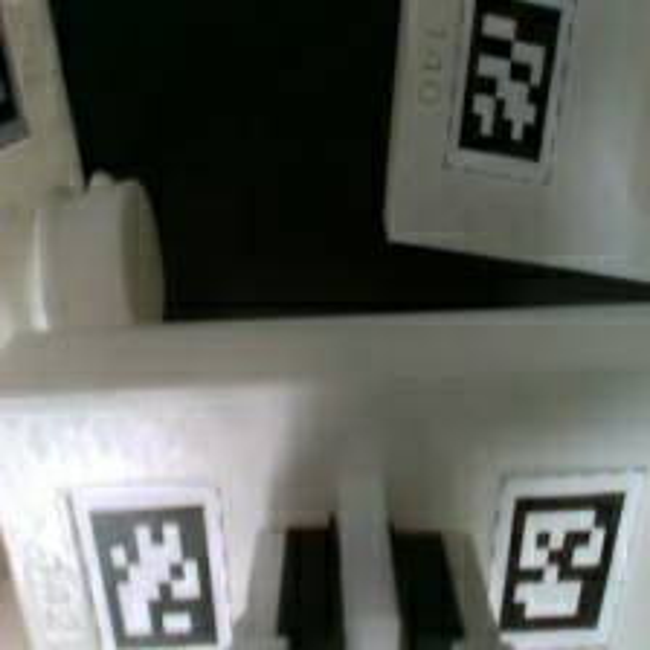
Which is closest to the camera between the wide white tagged panel @ (175, 436) and point (381, 163)?
A) point (381, 163)
B) the wide white tagged panel @ (175, 436)
Answer:
B
Is point (561, 251) nearer to the point the photo was taken from than the rounded white peg @ (103, 256)?
A) Yes
B) No
Answer:
B
How far off is point (477, 248) from whoever took this picture?
A) 7.1 centimeters
B) 30.2 centimeters
C) 18.6 centimeters
D) 11.5 centimeters
Answer:
D
Say how far the rounded white peg @ (103, 256) is from the wide white tagged panel @ (175, 436).
A) 3.0 centimeters
B) 9.3 centimeters
C) 1.7 centimeters
D) 5.3 centimeters
Answer:
A
closer to camera: point (50, 39) or point (512, 451)?
A) point (50, 39)
B) point (512, 451)
Answer:
B
In this picture, how far from the camera is point (256, 76)?
A) 6.6 centimeters
B) 11.8 centimeters
Answer:
B
How far away does point (187, 181) sit from the point where this was shot?
A) 6.0 centimeters
B) 12.3 centimeters
C) 4.2 centimeters
D) 8.6 centimeters
Answer:
B
